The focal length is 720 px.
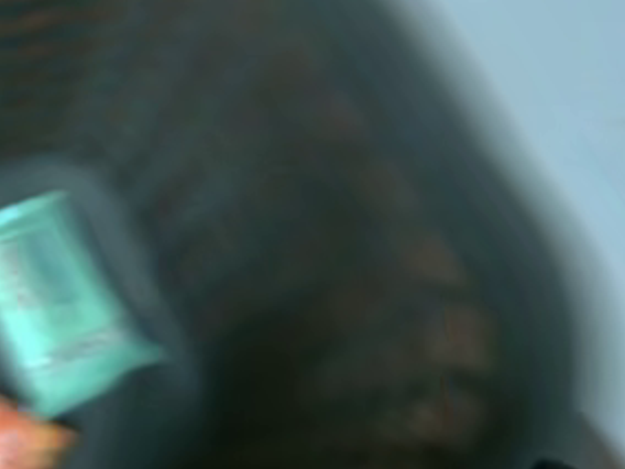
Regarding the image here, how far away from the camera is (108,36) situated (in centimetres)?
37.4

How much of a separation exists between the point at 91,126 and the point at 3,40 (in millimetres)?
102

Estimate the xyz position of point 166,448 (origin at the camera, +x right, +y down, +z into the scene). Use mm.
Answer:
(-88, 128, 418)

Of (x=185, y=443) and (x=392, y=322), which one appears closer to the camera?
(x=392, y=322)

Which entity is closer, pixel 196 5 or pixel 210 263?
pixel 196 5

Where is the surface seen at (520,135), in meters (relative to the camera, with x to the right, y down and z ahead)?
(0.156, -0.077, 0.601)

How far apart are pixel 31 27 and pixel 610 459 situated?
22.20 inches

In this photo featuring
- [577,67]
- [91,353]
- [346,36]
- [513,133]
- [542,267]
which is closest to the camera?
[542,267]

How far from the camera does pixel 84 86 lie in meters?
0.403

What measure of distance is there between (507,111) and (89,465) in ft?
1.353

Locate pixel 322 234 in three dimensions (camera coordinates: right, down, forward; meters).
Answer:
(0.003, 0.000, 0.346)

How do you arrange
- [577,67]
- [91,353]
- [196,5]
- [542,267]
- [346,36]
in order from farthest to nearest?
[577,67]
[91,353]
[196,5]
[346,36]
[542,267]

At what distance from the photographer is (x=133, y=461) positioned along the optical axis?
405mm

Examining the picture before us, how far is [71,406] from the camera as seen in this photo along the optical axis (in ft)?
1.262

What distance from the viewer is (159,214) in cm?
43.1

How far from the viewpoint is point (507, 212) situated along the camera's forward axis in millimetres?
291

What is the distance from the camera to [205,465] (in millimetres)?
405

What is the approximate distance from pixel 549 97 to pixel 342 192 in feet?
0.973

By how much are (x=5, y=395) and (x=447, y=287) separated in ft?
0.829

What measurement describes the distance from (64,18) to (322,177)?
0.155 meters

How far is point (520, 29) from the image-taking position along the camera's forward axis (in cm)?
56.1

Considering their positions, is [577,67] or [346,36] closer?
[346,36]

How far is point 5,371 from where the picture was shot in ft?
1.284
